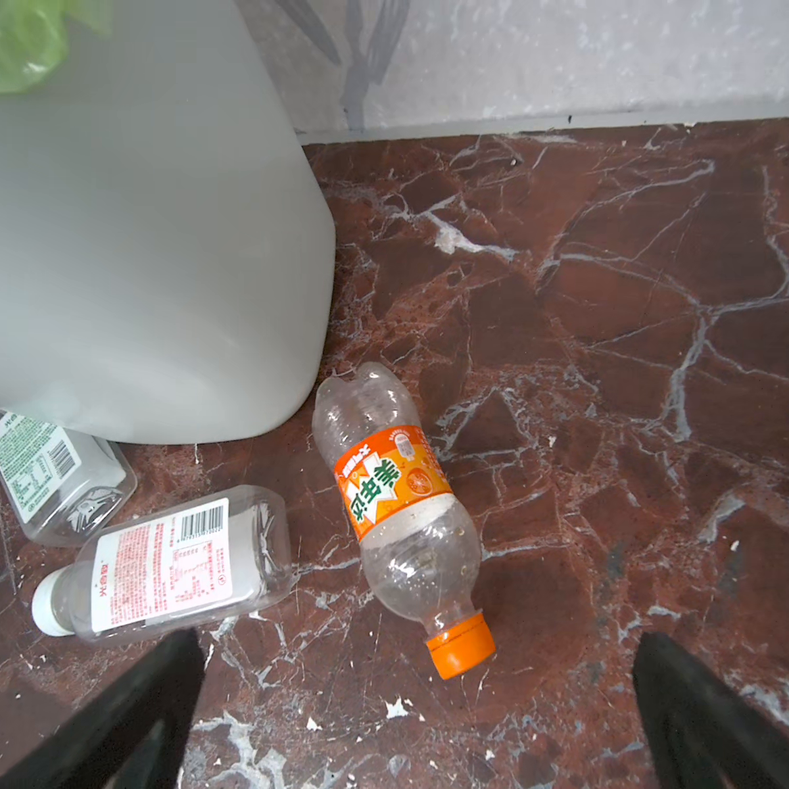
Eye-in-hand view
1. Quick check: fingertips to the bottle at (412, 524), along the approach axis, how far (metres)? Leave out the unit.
0.105
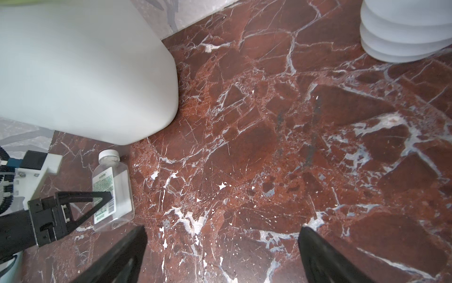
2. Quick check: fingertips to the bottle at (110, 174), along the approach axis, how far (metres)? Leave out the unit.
0.210
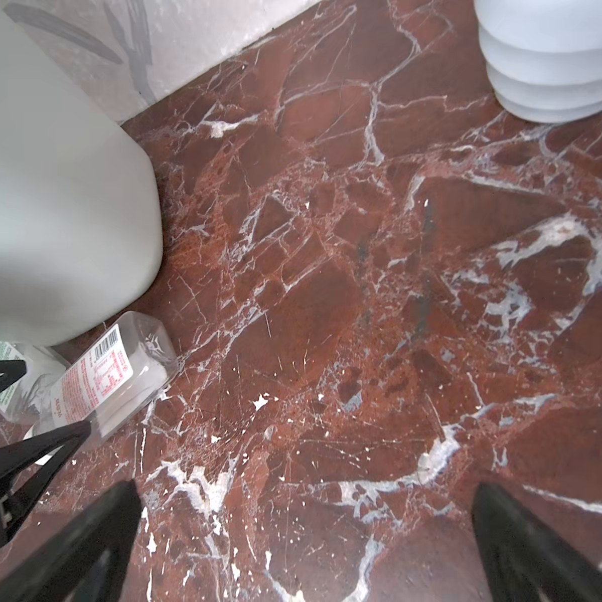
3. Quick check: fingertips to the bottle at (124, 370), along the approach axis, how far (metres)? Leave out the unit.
0.166
